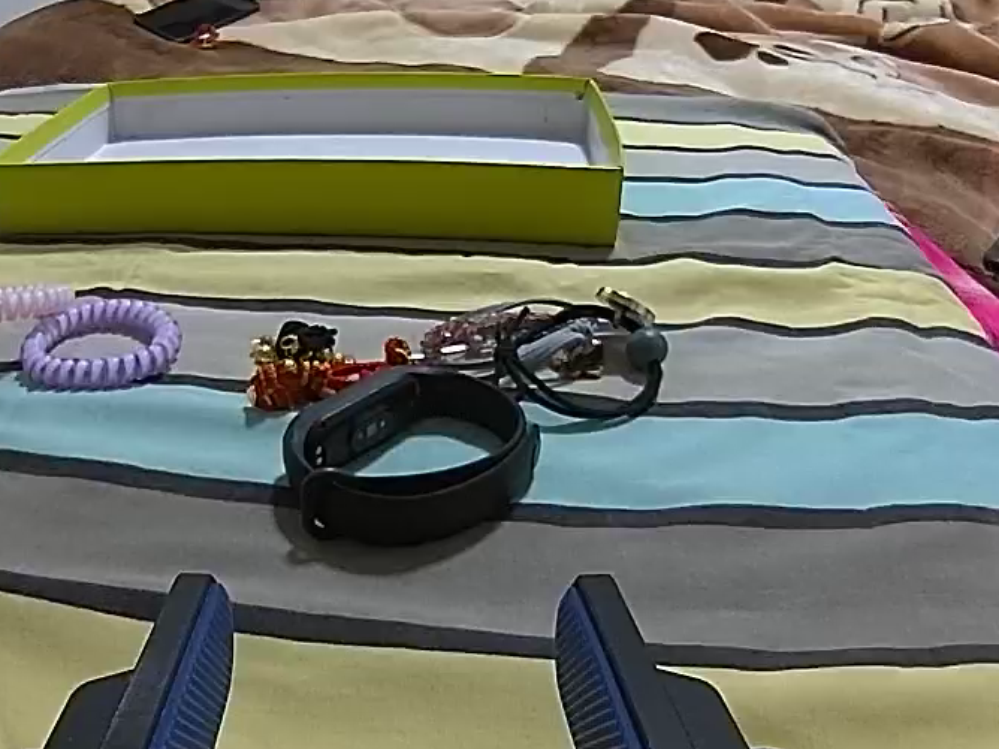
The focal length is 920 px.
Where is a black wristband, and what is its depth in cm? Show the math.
Pixel: (389, 510)
Edge pixels: (284, 455), (536, 455)
Apparent span = 536 - 284 = 252 px
Real span ≈ 6.2 cm
Depth = focal length * real span / apparent span = 920 * 6.2 / 252 = 22.6 cm
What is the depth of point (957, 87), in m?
0.889
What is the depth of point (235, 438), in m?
0.254
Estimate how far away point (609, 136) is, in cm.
40.1
